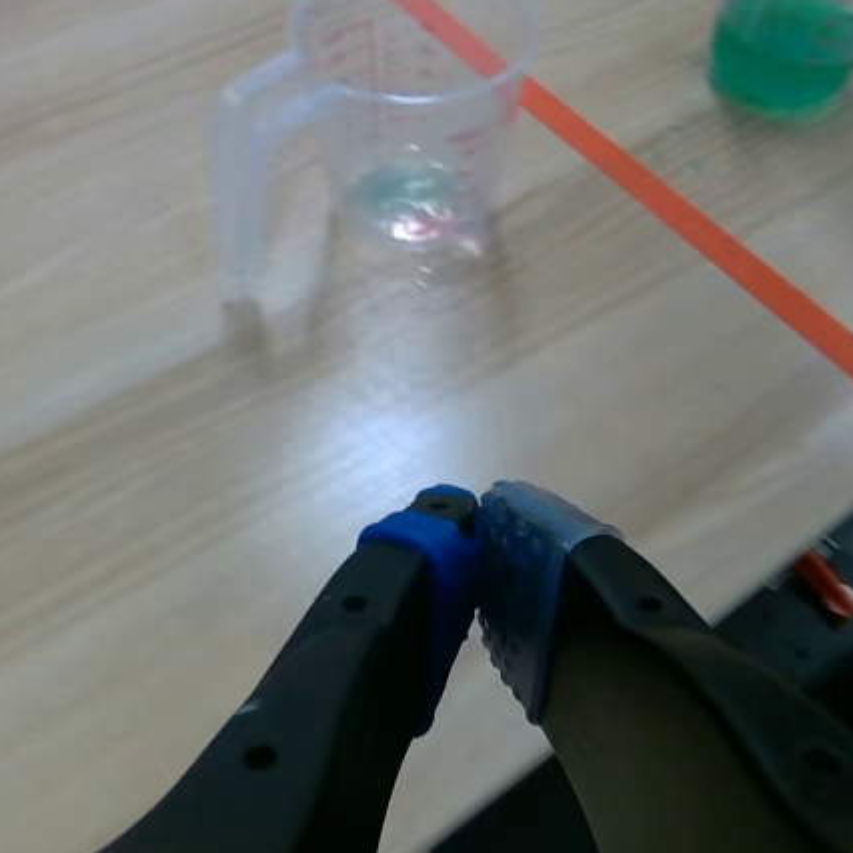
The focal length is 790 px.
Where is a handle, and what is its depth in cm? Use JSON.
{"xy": [261, 113], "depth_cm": 27.9}
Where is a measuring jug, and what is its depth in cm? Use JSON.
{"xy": [413, 125], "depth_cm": 28.6}
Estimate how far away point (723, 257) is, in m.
0.353
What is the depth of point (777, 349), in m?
0.328
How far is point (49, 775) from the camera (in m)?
0.240
